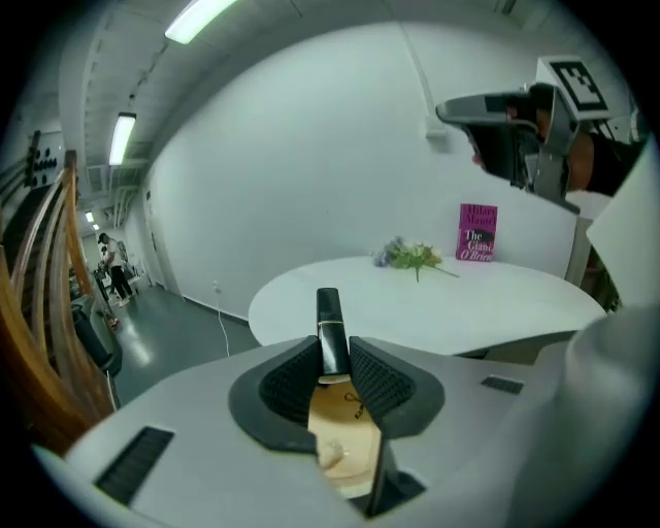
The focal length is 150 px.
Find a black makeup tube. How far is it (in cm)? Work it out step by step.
Location: (330, 335)
Opposite edges: (330, 288), (335, 379)
Span in pixels = sqrt((335 - 330)**2 + (379 - 288)**2) = 91 px
Real span ~ 7.2 cm
Depth = focal length * real span / span in pixels = 150 * 7.2 / 91 = 11.9 cm
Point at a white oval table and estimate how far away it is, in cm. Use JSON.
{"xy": [413, 304], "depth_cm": 32.4}
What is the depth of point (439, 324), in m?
0.251
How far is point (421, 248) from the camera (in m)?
0.564
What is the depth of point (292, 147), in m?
0.684
